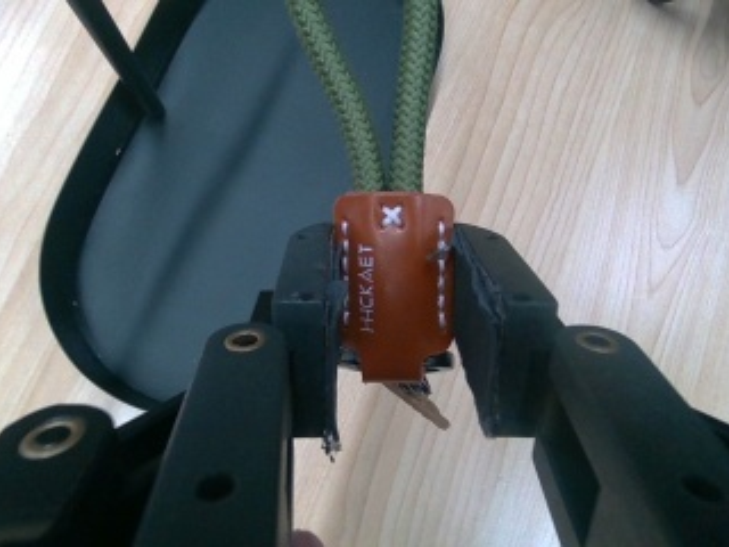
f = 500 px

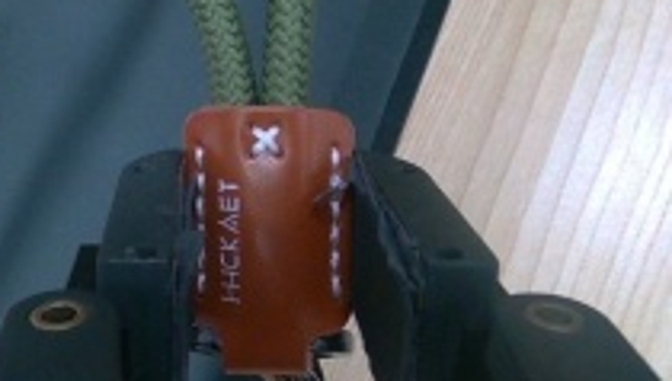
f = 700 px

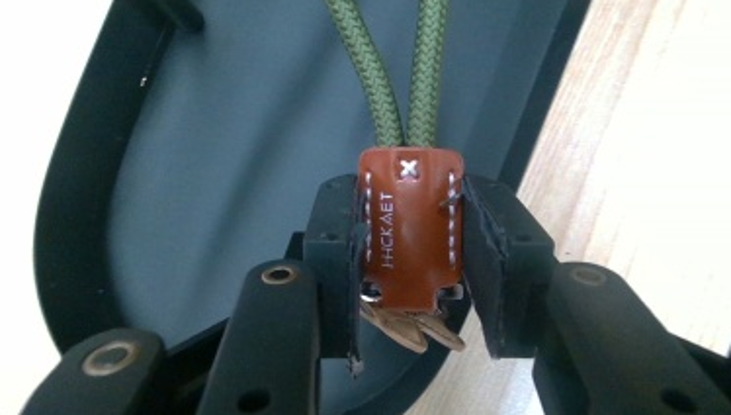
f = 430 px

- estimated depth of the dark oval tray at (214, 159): 181 mm
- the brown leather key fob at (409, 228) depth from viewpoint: 99 mm
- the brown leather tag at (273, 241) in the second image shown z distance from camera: 98 mm
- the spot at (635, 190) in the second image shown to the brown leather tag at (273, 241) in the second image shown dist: 186 mm
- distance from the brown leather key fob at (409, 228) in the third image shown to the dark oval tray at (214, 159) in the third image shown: 113 mm
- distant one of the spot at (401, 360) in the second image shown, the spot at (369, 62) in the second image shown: the spot at (369, 62) in the second image shown
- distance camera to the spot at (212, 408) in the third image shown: 51 mm
